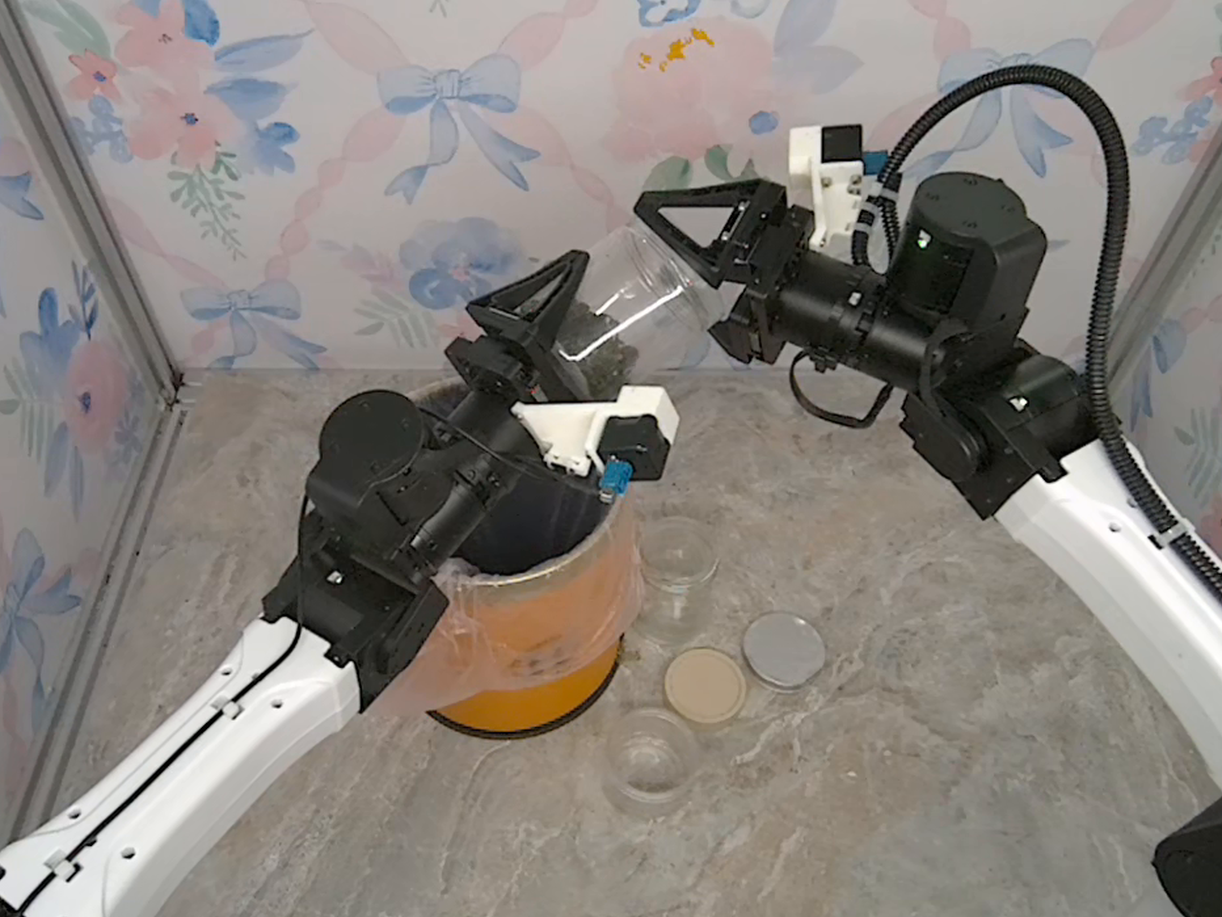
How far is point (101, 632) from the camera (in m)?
1.030
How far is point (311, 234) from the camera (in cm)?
111.0
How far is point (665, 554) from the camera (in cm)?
93.6
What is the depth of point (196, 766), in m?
0.464
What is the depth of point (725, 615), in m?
1.023
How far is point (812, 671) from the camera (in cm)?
97.3
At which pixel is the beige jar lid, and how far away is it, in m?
(706, 684), 0.958 m
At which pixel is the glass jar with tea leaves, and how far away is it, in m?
(682, 568), 0.930 m
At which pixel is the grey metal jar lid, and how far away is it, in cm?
(778, 650), 99.2 cm
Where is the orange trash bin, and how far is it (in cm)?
(543, 706), 94.0 cm
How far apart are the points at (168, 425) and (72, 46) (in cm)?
45.2
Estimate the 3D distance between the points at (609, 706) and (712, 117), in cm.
60.5
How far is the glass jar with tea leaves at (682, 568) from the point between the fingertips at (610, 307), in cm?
36.1
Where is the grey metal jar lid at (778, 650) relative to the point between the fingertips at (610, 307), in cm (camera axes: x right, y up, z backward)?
18.2, -28.5, -35.6
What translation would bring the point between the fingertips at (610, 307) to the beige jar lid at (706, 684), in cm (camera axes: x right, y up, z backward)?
10.4, -31.2, -32.2
